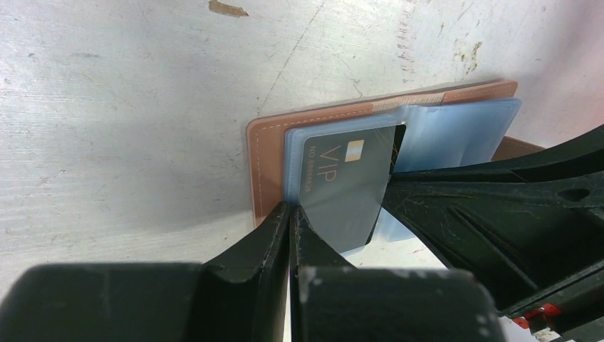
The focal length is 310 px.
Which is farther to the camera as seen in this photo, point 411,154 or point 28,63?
point 411,154

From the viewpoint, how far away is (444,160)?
180 mm

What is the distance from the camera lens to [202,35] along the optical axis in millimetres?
98

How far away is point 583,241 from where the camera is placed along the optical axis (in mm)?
128

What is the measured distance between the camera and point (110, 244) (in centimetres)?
12.8

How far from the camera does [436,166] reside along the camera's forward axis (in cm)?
18.1

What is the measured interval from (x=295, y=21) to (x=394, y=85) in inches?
2.37

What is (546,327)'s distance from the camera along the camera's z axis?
0.137 meters

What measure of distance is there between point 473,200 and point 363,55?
83 millimetres

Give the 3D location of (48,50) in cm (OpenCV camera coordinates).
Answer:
(-6.9, -3.4, 8.4)

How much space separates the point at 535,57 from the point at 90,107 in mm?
227

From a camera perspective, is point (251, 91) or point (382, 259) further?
point (382, 259)

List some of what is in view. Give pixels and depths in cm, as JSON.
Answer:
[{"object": "dark grey credit card", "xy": [342, 185], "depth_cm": 15.7}]

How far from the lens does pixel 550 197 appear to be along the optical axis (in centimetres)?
12.4

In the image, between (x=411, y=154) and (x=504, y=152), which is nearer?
(x=411, y=154)

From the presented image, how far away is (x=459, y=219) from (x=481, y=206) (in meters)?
0.012

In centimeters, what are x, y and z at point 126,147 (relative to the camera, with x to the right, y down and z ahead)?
(-6.1, -1.0, 10.8)

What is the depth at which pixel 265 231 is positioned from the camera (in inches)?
4.07
